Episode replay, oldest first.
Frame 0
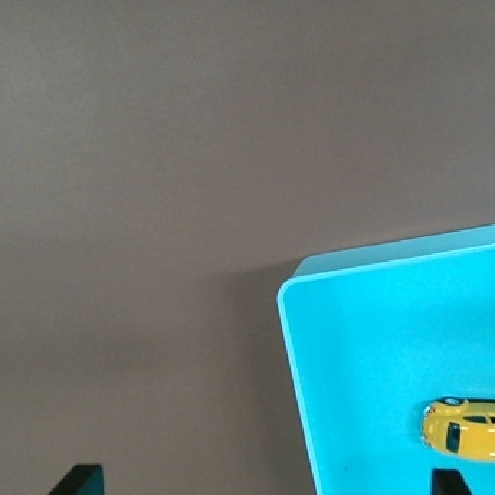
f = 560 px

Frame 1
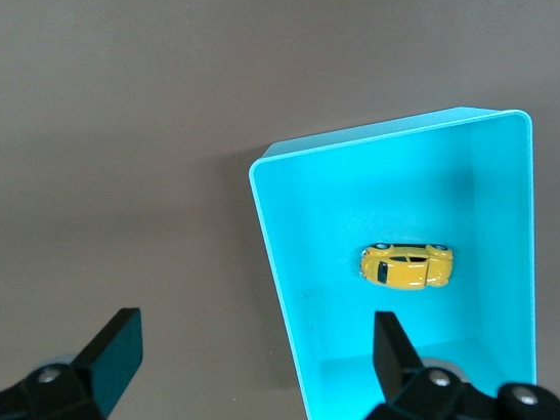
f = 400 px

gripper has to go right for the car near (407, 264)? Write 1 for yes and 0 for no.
1

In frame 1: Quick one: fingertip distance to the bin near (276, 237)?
Approx. 23.0 cm

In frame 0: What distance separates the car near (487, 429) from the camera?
Approx. 44.9 cm

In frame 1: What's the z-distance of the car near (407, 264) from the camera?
Approx. 44.2 cm

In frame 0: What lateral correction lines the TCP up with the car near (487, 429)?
15.8 cm right

